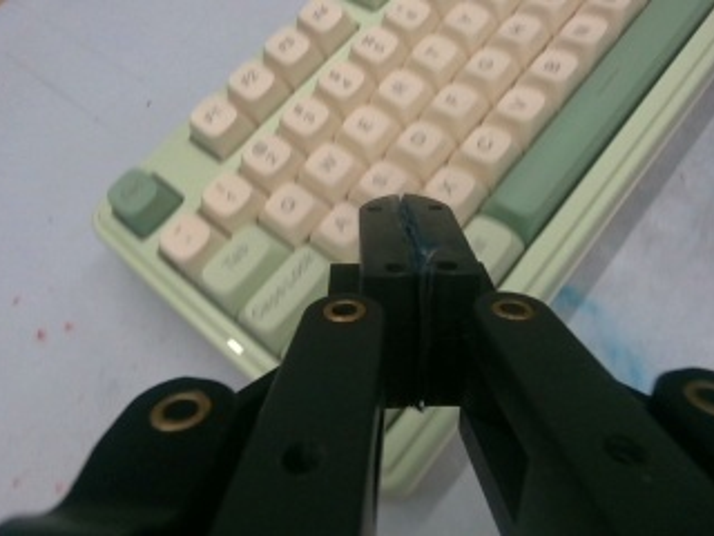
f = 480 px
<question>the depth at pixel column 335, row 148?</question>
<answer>about 16.0 cm</answer>
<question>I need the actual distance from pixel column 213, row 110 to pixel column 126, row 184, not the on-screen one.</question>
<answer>about 3.9 cm</answer>
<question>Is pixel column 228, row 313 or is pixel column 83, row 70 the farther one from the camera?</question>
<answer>pixel column 83, row 70</answer>
